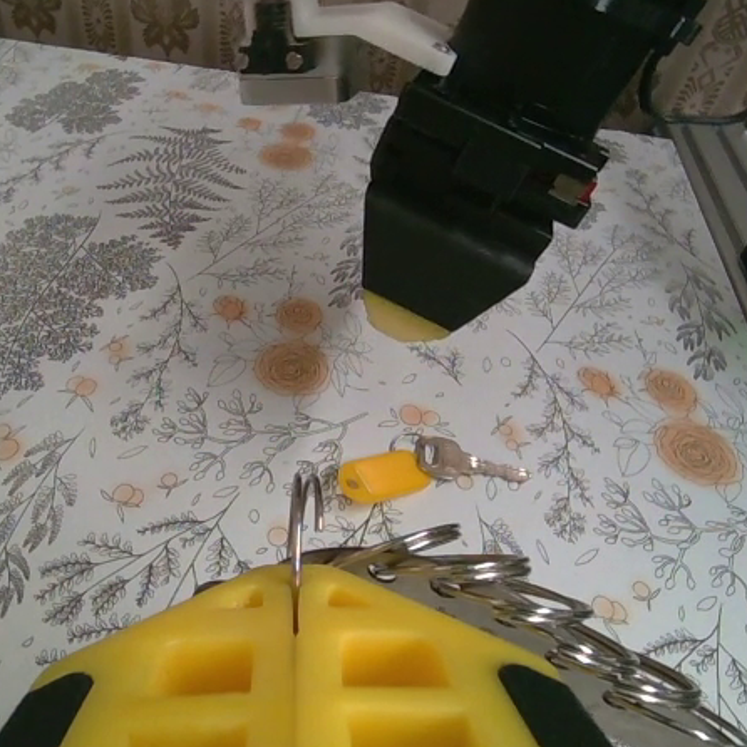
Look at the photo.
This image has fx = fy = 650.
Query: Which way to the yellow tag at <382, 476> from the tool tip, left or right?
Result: right
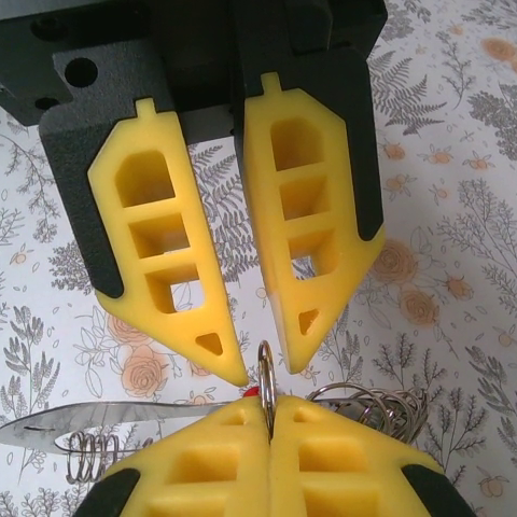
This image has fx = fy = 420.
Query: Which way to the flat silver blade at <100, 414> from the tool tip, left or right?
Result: left
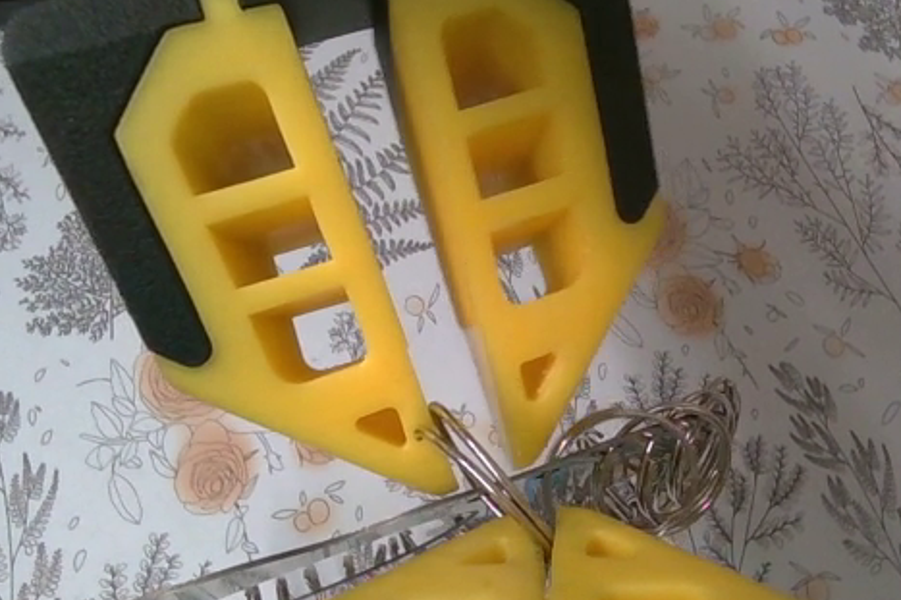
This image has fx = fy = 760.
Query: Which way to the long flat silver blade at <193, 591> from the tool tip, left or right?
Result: left
